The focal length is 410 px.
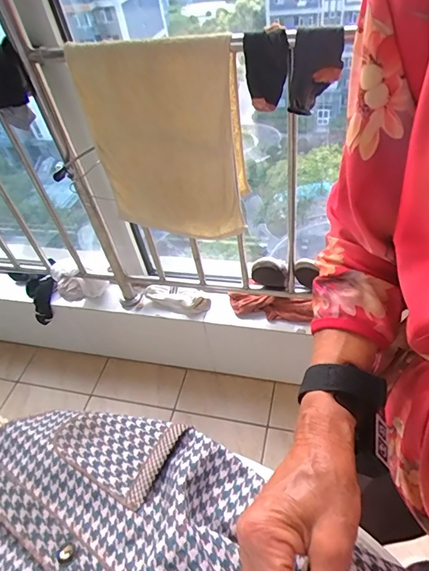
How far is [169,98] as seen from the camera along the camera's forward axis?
74.0 centimetres

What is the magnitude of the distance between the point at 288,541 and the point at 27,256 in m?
1.462

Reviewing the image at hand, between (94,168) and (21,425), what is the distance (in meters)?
0.597

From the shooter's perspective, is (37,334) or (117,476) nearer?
(117,476)

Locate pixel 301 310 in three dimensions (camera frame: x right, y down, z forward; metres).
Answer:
(0.244, 0.070, 1.133)

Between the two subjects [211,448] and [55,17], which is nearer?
[211,448]

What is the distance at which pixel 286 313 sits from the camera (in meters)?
1.141

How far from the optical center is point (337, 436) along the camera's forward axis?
0.897 feet

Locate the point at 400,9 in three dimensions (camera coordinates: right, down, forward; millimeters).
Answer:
(94, -140, 206)

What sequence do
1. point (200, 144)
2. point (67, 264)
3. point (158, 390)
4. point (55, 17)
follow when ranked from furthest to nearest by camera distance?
point (158, 390)
point (67, 264)
point (55, 17)
point (200, 144)

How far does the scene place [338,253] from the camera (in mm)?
353

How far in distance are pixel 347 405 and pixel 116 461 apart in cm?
26.5

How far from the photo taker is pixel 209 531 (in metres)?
0.365

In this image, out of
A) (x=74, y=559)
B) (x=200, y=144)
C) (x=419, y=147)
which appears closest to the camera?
(x=419, y=147)

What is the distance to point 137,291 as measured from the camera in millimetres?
1241

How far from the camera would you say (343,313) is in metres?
0.330

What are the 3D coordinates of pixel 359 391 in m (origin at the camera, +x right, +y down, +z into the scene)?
(0.107, 0.079, 0.299)

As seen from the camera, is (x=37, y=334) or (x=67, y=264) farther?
(x=37, y=334)

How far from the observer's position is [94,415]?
0.486 m

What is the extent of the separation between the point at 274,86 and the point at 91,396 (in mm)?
1118

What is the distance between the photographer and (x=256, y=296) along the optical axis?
1.161 m

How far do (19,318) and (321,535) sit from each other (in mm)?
1353

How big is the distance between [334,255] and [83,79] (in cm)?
63.9
